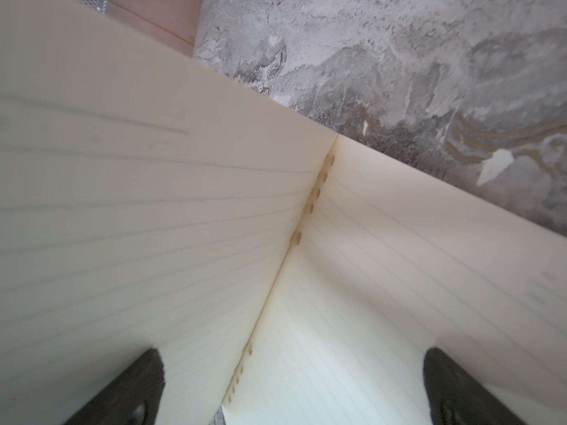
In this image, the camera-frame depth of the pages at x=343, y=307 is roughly 0.13 metres.
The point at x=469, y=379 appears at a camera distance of 0.07 metres.
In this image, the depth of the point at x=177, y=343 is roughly 0.11 metres.
